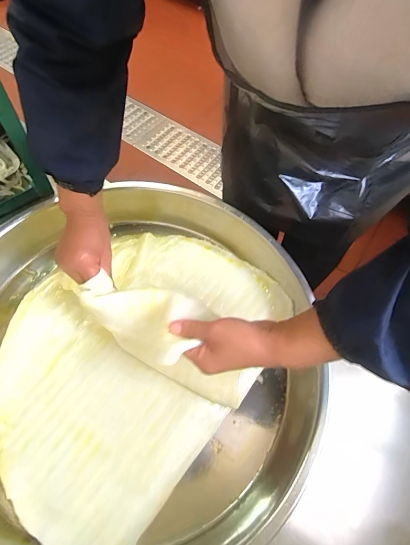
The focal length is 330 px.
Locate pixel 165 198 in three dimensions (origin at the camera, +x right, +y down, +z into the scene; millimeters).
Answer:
(-80, -152, 653)

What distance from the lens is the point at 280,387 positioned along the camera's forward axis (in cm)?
48.8

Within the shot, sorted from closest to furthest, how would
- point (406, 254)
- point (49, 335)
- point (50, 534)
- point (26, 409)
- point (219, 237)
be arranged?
1. point (406, 254)
2. point (50, 534)
3. point (26, 409)
4. point (49, 335)
5. point (219, 237)

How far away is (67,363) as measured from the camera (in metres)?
0.471

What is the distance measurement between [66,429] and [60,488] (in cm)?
6.4

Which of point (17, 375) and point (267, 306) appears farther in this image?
point (267, 306)

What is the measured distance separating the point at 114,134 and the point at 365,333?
0.324m

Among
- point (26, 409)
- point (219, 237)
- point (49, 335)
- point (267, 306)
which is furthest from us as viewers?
point (219, 237)

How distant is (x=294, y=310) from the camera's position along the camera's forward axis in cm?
50.1

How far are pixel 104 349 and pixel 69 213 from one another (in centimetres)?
20.8

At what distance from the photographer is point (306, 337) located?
11.88 inches

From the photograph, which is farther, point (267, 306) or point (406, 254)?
point (267, 306)

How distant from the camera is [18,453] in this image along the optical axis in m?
0.412

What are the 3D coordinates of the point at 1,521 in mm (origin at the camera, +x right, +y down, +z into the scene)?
(-243, 297, 391)

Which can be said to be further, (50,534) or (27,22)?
(50,534)

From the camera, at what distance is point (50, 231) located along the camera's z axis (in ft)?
1.827

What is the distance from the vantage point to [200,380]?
1.437 feet

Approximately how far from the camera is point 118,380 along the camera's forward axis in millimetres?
462

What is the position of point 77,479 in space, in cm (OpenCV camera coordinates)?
(-15.5, 25.2, 40.1)

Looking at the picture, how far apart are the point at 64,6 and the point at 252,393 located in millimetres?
488

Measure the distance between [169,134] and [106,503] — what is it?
142.7 centimetres

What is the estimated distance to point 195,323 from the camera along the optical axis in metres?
0.348

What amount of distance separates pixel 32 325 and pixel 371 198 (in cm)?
57.3
